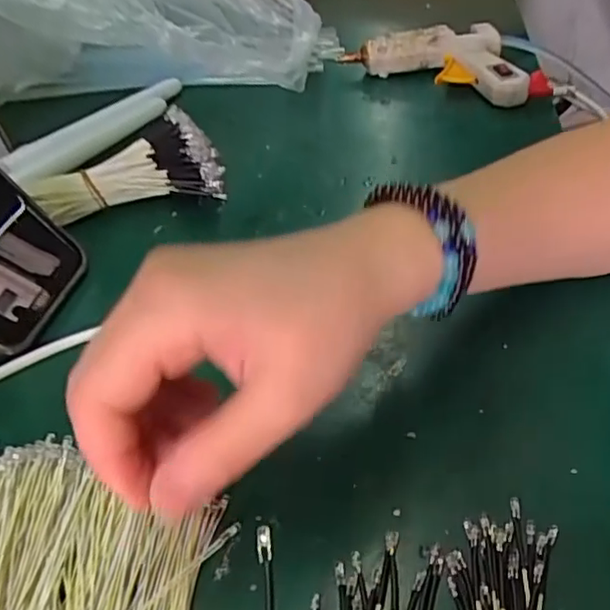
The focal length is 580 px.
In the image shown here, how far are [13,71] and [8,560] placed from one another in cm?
39.2

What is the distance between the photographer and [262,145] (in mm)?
451

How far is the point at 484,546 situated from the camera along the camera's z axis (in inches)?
8.20

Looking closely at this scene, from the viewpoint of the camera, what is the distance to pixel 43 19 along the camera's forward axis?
0.42 metres

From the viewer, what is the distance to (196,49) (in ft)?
1.43

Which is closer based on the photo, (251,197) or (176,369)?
(176,369)

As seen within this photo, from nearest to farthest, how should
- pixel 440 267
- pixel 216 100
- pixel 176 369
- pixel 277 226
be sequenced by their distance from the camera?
pixel 176 369 < pixel 440 267 < pixel 277 226 < pixel 216 100

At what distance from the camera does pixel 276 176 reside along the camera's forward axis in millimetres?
418

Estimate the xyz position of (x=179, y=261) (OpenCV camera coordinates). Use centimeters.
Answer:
(-3.5, -1.2, 18.8)

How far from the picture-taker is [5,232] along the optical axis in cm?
33.4

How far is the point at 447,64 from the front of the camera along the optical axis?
490 mm

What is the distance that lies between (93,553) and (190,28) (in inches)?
14.67

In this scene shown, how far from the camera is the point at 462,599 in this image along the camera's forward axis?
0.20 m

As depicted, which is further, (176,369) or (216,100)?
(216,100)

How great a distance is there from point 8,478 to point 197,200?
0.669ft

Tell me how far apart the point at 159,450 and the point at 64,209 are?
0.24 m

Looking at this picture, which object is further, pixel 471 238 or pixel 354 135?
pixel 354 135

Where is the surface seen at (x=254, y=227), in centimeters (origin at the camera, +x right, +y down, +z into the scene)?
(-2.6, -4.6, 38.1)

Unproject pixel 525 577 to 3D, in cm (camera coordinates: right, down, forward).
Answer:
(8.1, 10.1, 19.5)

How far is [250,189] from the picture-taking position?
0.41 meters

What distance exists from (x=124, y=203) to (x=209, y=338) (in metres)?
0.25

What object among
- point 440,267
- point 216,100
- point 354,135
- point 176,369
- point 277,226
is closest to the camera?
point 176,369

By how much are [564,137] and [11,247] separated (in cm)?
28.3
